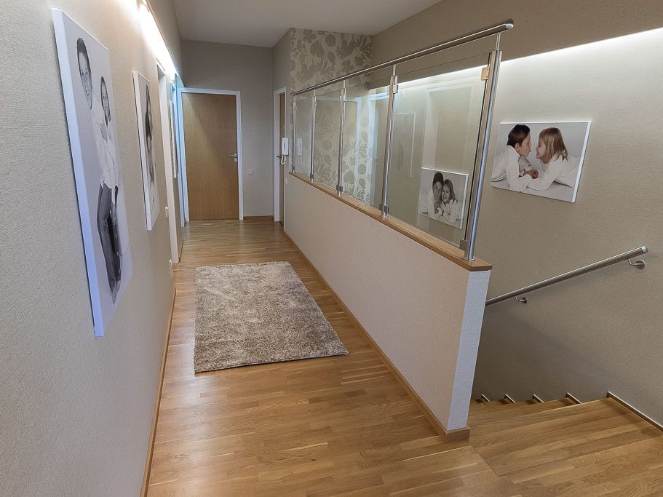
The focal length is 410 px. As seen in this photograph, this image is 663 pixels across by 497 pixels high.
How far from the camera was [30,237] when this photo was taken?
0.73 m

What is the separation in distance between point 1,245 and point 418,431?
219 centimetres

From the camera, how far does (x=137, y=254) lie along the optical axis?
72.3 inches

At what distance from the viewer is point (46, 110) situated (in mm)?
821

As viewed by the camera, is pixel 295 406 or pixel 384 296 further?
pixel 384 296

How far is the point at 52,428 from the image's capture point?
31.0 inches

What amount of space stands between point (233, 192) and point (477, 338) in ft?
19.3

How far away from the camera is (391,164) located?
2.78 metres

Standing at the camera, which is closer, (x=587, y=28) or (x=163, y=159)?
(x=587, y=28)

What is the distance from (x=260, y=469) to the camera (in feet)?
6.48

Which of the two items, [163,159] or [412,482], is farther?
[163,159]

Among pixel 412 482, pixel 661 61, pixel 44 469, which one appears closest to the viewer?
pixel 44 469

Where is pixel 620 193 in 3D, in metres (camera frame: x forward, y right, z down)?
(2.67, 1.87, -0.35)

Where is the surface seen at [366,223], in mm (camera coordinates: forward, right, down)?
(3197, 272, -199)

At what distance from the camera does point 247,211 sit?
7.32 m

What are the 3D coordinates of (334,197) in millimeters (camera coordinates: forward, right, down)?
(3950, 27, -491)

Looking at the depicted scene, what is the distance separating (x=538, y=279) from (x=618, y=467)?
1614 millimetres

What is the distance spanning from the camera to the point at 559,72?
3.09m

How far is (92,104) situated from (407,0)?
13.4 ft

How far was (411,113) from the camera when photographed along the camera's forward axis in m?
2.57

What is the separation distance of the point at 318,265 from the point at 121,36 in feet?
10.5

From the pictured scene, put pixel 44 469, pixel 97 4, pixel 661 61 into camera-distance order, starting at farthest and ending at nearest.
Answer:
pixel 661 61 > pixel 97 4 > pixel 44 469

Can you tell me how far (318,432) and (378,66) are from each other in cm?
237
